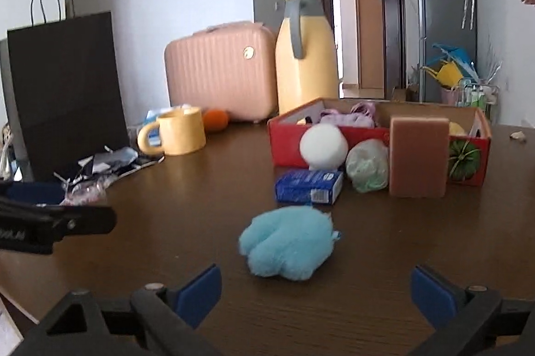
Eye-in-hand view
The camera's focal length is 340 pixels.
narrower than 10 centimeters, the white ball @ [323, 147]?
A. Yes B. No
A.
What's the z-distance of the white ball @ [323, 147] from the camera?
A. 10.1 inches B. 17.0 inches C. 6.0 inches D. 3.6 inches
B.
